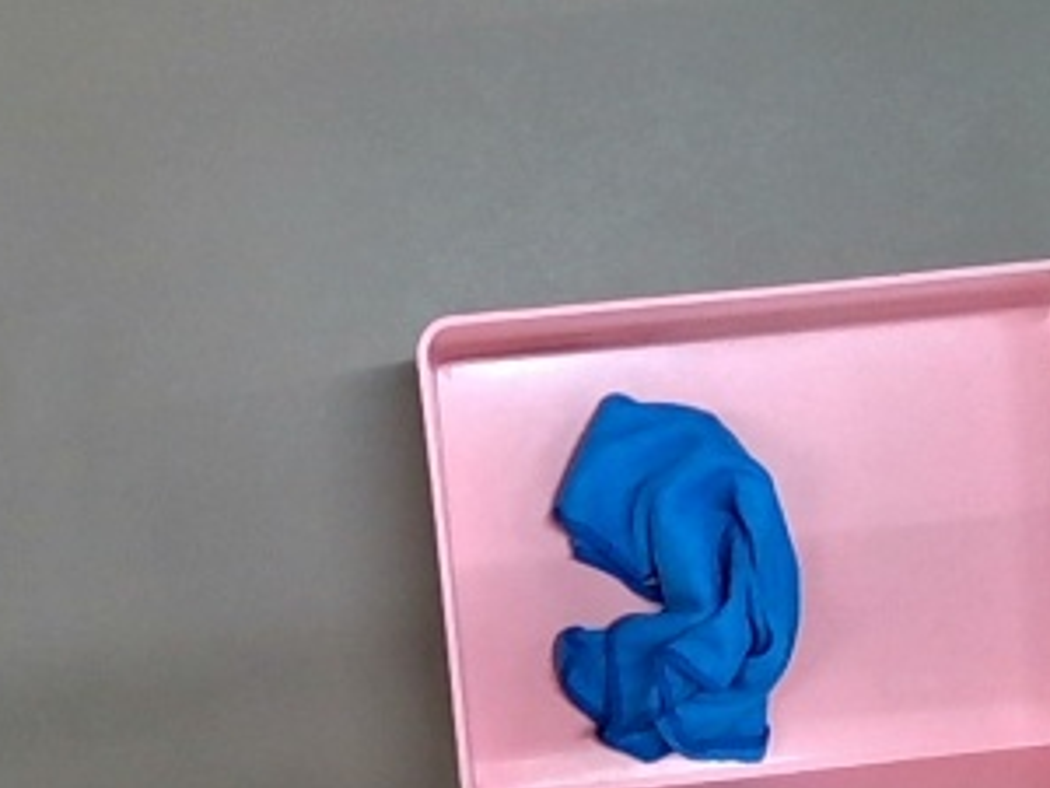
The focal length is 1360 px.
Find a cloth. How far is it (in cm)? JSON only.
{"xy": [663, 506], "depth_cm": 60.7}
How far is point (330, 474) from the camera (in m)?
0.64
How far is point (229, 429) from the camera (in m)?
0.64
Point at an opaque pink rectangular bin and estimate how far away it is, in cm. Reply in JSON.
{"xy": [974, 436], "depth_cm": 64.5}
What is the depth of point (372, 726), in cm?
65.6
